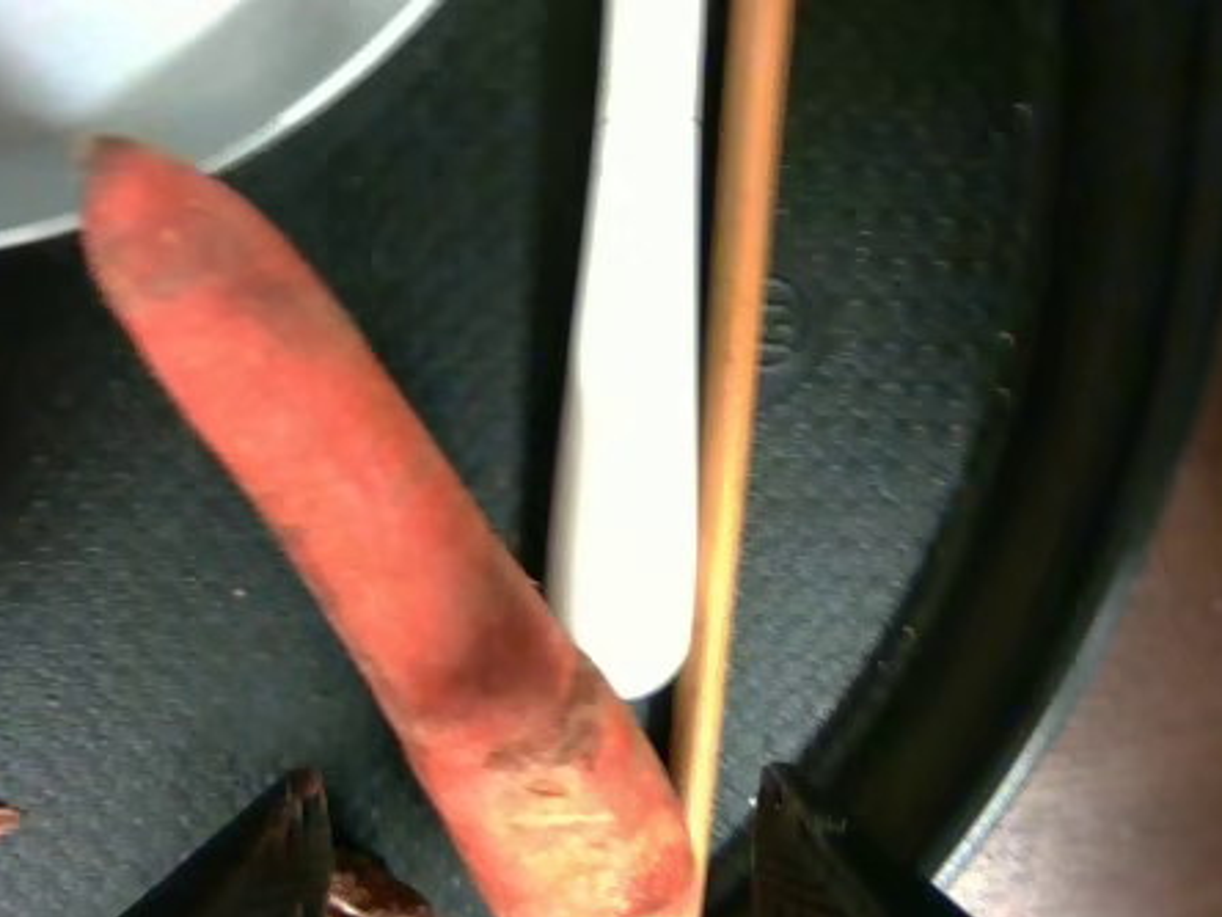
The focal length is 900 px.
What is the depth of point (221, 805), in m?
0.143
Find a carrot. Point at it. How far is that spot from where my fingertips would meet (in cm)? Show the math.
Where the fingertips would meet: pixel (541, 814), depth ≈ 9.5 cm
Carrot: pixel (532, 758), depth ≈ 10.8 cm
Forward = object depth − fingertip depth = 10.8 − 9.5 = 1.3 cm
Right of the fingertips ≈ -0.1 cm
Down from the fingertips ≈ -0.2 cm
Total distance = √(forward² + right² + down²) = √(1.3² + (-0.1)² + (-0.2)²) = 1.3 cm
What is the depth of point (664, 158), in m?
0.125
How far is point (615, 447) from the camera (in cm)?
13.4
